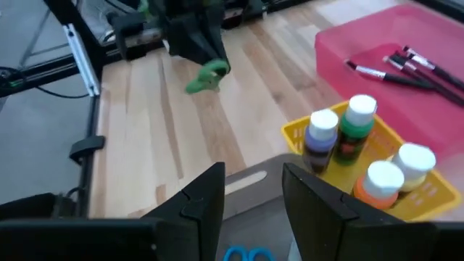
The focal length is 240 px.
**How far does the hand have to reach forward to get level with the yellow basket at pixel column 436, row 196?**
That'd be 10.1 cm.

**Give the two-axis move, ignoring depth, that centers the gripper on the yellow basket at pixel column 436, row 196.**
19.3 cm right and 8.8 cm down, then it's aligned.

